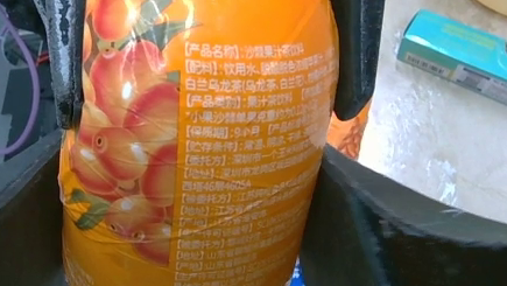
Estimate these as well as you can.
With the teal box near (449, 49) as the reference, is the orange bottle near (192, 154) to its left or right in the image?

Left

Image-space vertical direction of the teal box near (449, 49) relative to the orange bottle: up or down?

Up

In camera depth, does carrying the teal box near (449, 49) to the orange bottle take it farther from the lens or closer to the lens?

Closer

